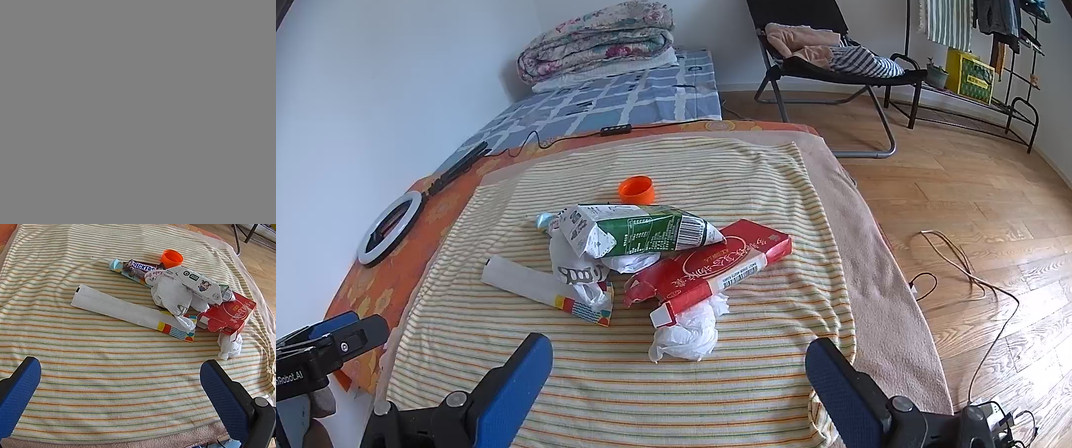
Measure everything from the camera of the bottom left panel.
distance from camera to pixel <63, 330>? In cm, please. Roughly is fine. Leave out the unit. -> 26
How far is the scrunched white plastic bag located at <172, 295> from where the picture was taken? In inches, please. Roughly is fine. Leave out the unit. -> 11
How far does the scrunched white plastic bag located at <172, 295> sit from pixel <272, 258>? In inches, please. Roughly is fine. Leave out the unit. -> 79
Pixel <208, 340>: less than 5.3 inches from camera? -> no
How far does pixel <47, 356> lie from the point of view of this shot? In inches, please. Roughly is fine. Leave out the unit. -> 9
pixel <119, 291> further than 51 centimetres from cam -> no
